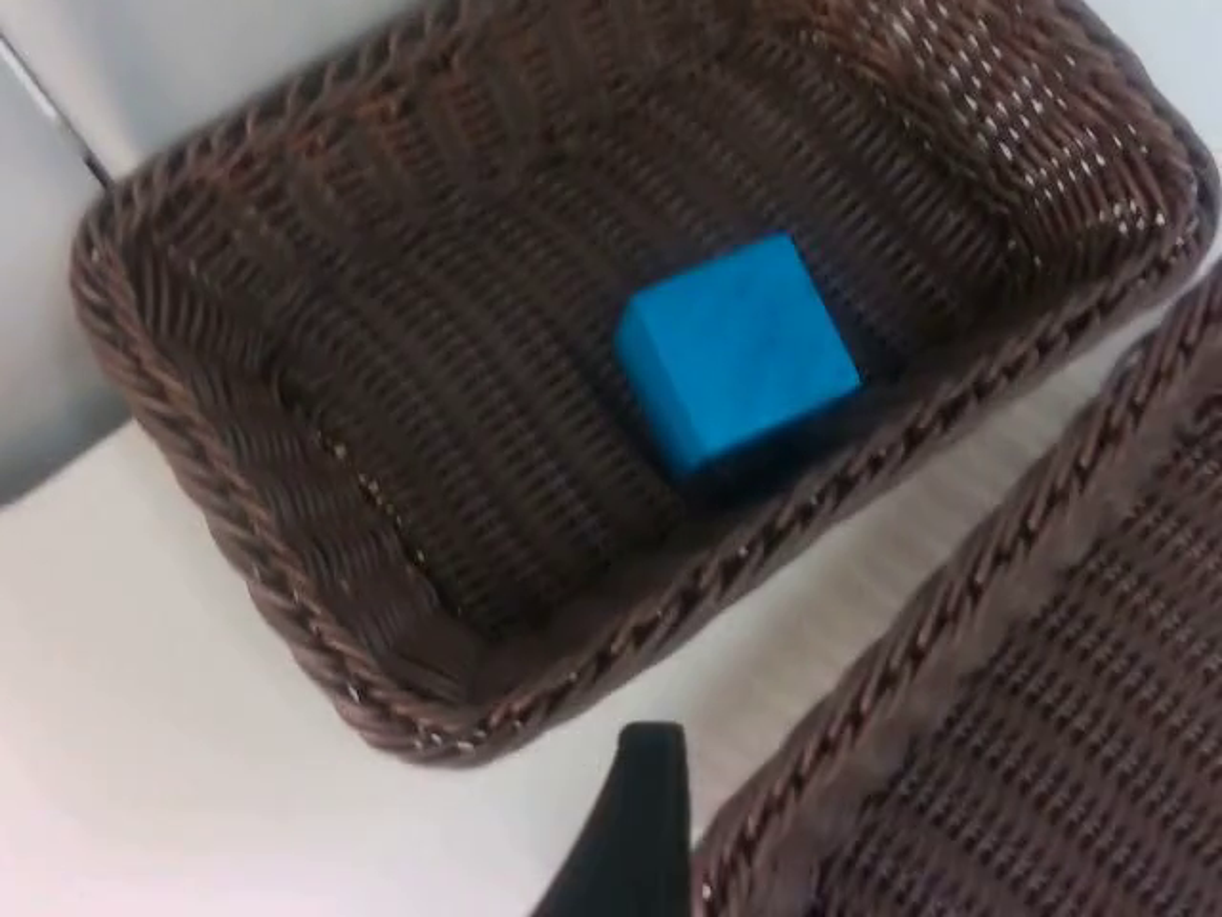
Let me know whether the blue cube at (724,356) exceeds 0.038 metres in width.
Yes.
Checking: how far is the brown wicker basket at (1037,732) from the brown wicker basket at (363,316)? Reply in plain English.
The distance is about 0.242 metres.
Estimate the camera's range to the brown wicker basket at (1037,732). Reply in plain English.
0.349 metres, roughly.
